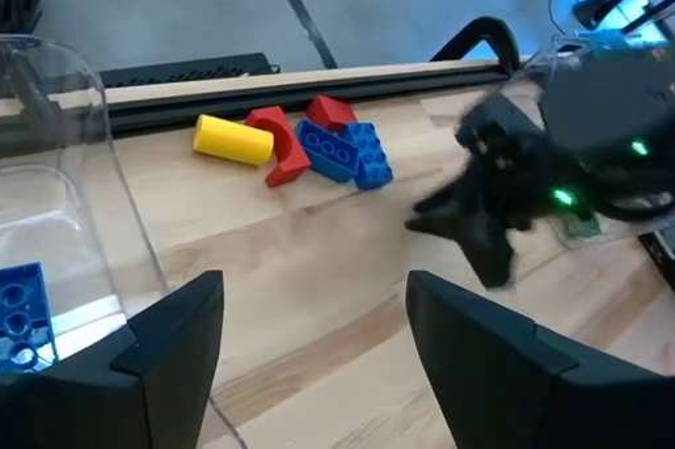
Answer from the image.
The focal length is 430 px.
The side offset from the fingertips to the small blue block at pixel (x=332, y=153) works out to 0.037 m to the right.
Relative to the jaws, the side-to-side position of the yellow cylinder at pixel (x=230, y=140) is 0.050 m to the left.
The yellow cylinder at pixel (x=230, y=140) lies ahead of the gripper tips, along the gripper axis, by 0.241 m.
